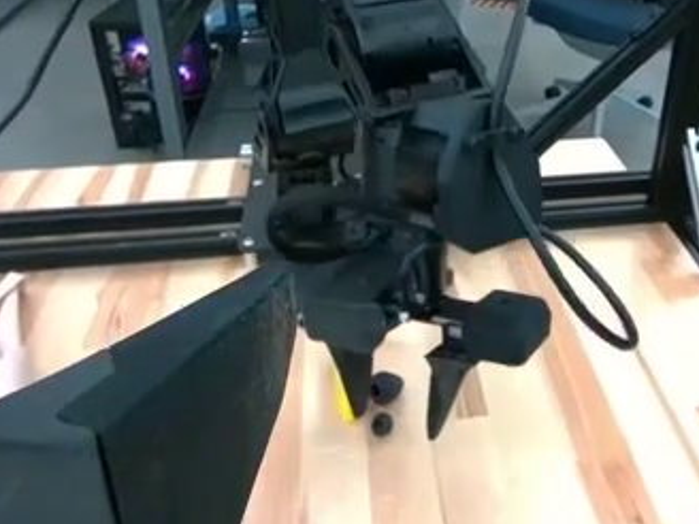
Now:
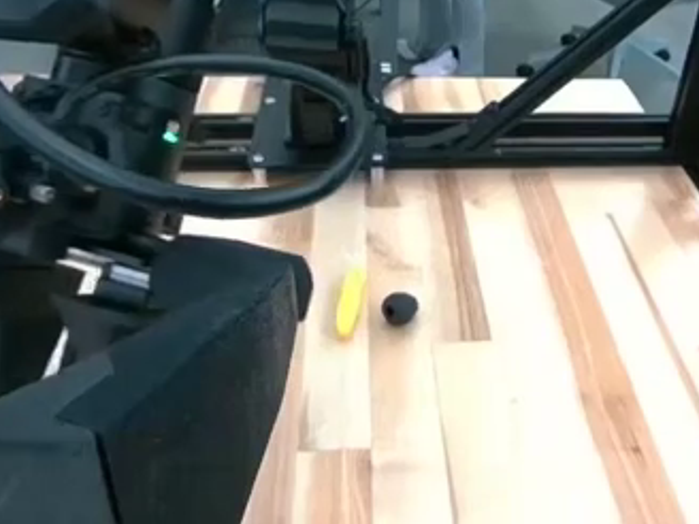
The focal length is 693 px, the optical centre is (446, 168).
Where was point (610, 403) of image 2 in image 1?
[610, 472]
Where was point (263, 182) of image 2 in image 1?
[254, 265]
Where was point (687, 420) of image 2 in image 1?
[688, 486]
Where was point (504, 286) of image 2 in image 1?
hidden
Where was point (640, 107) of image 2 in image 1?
[622, 165]
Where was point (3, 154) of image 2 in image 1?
moved
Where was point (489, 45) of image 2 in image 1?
hidden
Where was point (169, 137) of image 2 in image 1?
moved
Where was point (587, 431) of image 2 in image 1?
[588, 504]
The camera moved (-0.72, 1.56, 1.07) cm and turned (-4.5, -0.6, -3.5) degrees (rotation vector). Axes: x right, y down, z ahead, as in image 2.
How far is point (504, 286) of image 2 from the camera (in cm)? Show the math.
In image 1: hidden, so can't triangulate
Estimated depth ≈ 53.9 cm
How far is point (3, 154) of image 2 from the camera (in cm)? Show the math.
In image 1: it moved, so can't triangulate
Estimated depth ≈ 20.8 cm
